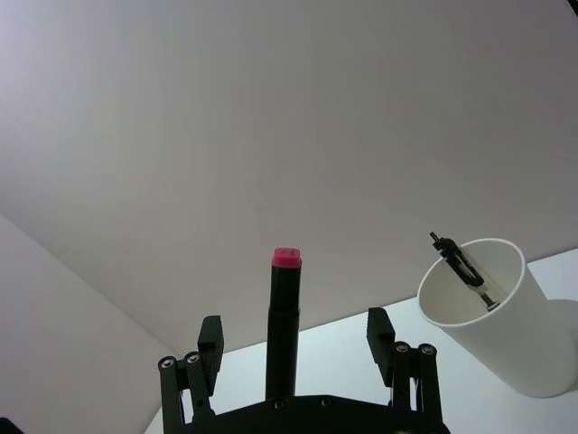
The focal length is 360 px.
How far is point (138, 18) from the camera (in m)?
0.367
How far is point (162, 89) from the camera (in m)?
0.414
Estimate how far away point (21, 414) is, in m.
0.668
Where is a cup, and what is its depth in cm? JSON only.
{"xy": [492, 316], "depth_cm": 23.9}
